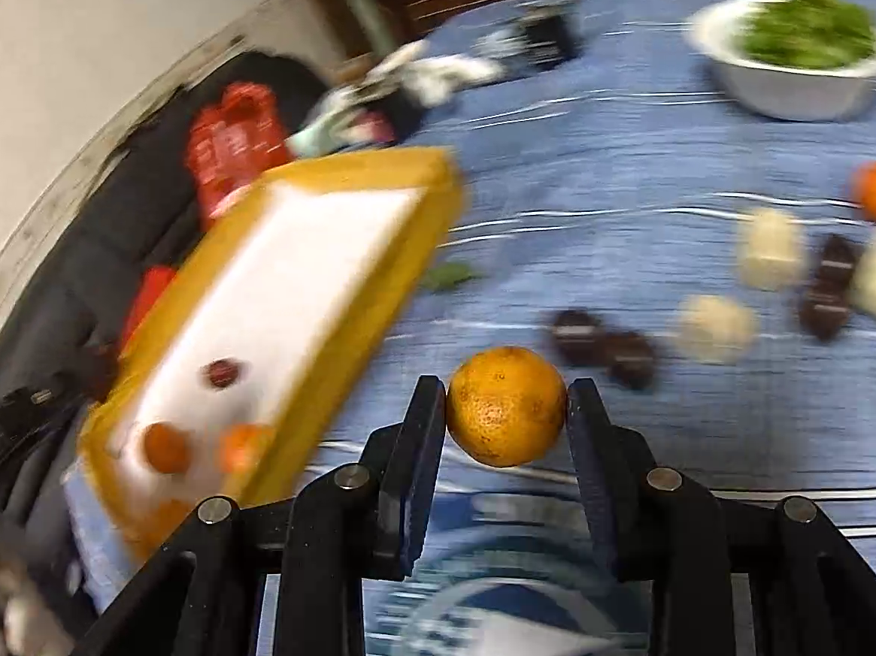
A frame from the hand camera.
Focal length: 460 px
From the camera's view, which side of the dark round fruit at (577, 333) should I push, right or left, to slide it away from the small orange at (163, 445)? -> left
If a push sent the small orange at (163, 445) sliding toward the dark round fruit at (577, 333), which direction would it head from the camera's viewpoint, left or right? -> right
